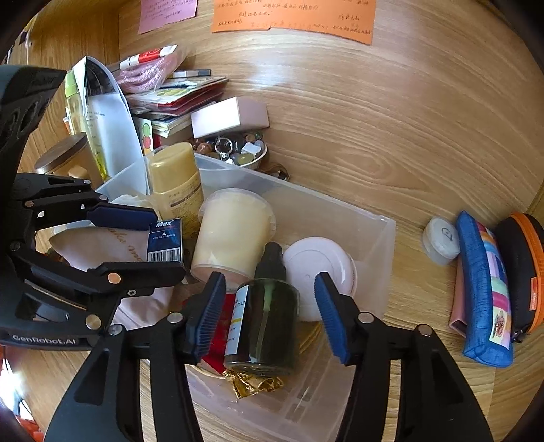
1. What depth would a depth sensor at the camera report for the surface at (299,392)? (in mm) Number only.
122
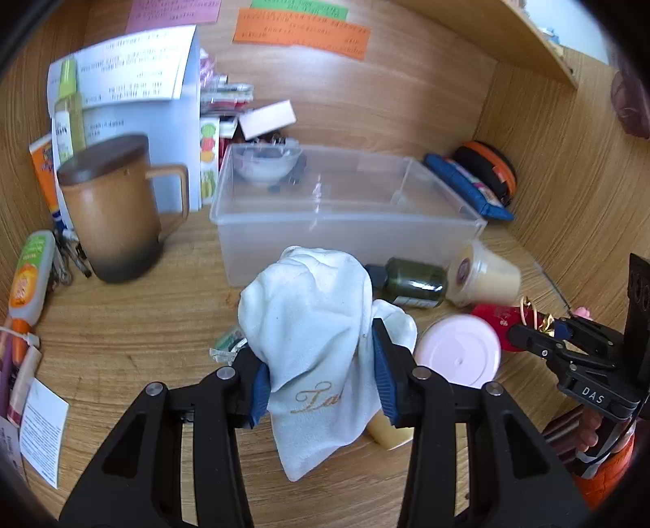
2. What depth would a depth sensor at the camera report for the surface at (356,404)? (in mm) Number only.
99
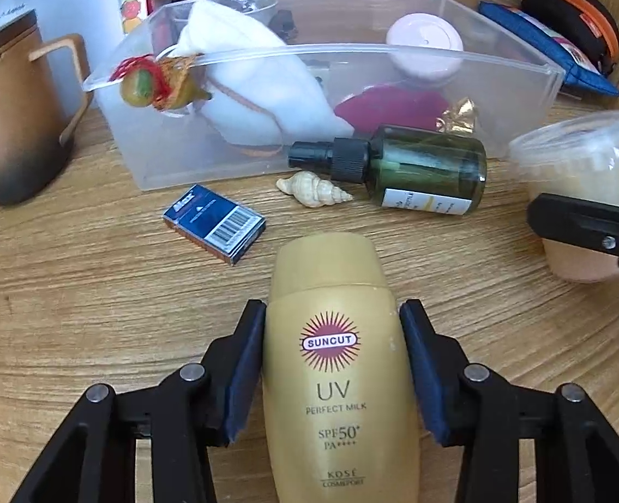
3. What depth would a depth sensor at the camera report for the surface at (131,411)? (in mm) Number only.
69
